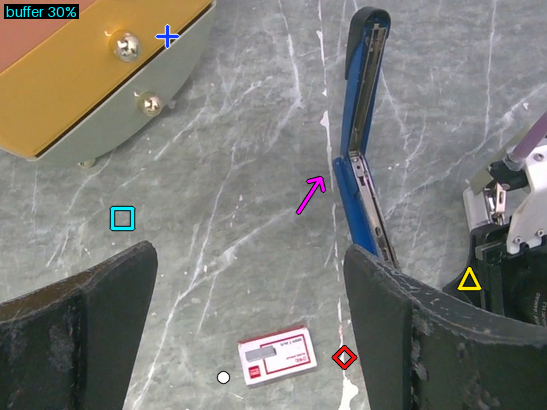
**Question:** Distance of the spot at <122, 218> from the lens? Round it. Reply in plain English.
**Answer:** 38 cm.

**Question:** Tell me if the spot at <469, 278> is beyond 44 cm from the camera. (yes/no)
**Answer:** No

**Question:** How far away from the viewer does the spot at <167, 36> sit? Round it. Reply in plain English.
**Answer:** Estimated at 32 cm.

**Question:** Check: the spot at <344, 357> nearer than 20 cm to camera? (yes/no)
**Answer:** No

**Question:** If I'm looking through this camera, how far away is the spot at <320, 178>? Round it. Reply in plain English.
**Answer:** Maybe 41 cm.

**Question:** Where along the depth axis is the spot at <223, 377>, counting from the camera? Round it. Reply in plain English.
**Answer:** Around 35 cm.

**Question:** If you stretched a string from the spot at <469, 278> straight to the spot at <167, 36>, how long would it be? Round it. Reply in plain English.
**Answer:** That's roughly 34 cm.

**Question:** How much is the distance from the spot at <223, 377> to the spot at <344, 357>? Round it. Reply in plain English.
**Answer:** Somewhere around 12 cm.

